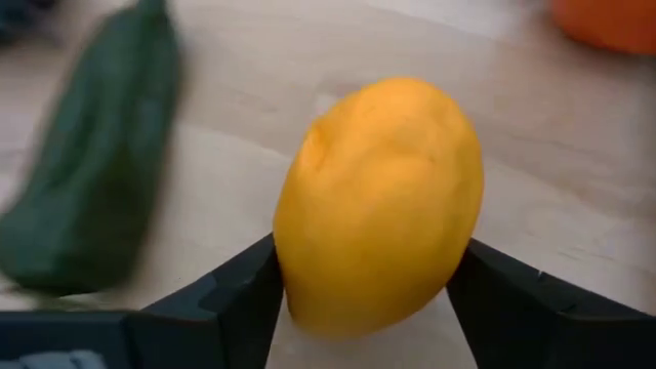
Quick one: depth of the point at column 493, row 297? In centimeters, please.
about 7.5 centimeters
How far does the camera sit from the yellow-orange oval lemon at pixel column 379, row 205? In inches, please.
about 2.9 inches
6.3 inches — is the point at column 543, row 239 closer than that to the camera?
yes
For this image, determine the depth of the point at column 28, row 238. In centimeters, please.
about 9.6 centimeters
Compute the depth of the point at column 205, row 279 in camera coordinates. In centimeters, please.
about 7.0 centimeters
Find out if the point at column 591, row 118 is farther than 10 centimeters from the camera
yes
